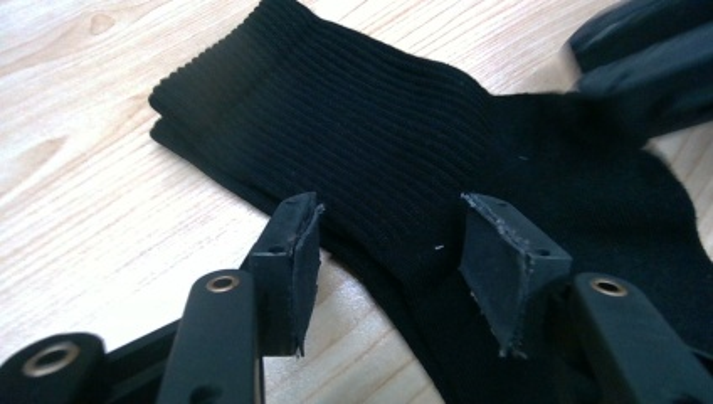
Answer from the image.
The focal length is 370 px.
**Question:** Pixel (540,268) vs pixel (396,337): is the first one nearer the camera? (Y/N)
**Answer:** Y.

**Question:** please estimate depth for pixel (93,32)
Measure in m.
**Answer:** 0.169

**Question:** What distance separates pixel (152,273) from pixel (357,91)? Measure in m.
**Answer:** 0.089

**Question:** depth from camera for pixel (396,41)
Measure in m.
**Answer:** 0.160

